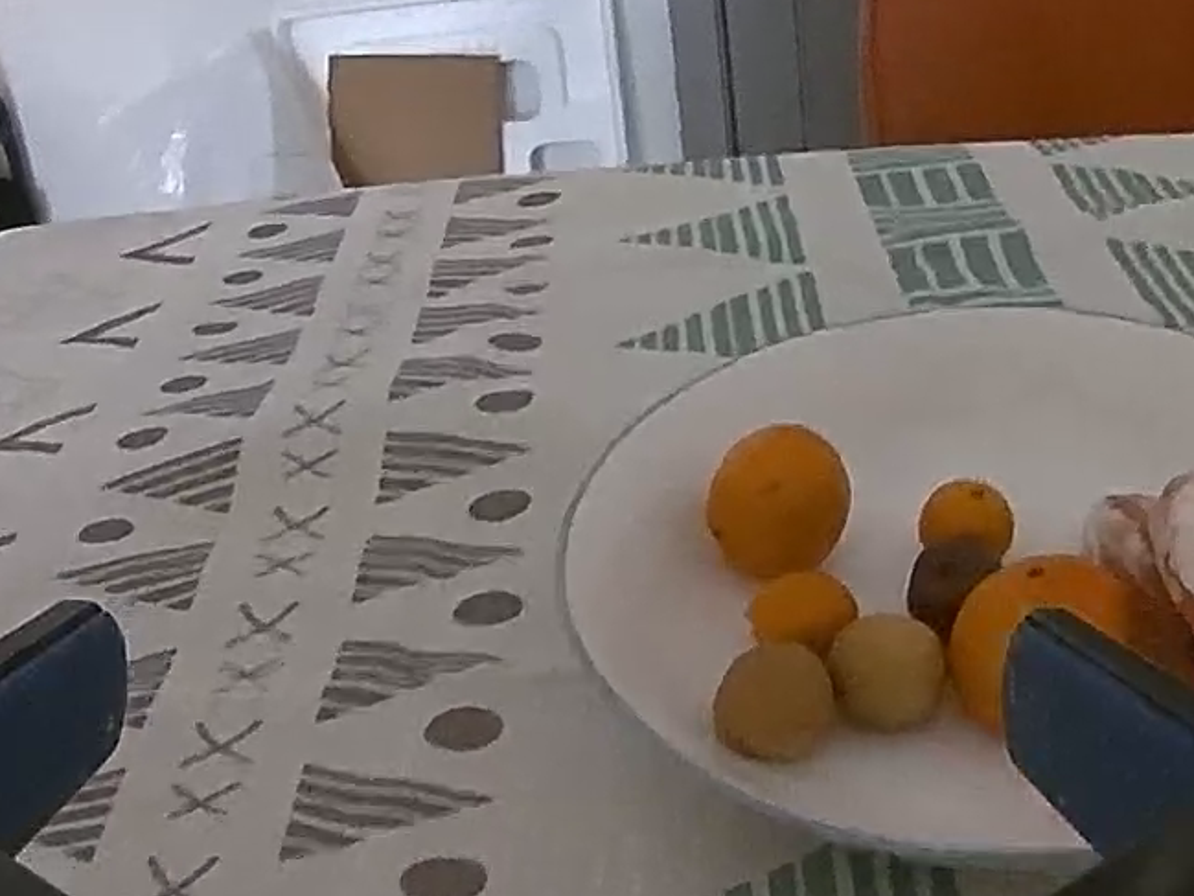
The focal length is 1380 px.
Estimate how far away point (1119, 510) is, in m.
0.317
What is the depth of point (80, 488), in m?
0.436
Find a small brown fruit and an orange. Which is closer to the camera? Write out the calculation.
Small brown fruit: pixel (777, 694), depth ≈ 28.4 cm
Orange: pixel (777, 503), depth ≈ 33.5 cm
Depths: 28.4 < 33.5
Closer to the camera: small brown fruit
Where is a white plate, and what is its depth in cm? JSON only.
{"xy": [1053, 403], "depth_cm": 37.1}
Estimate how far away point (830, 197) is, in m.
0.571
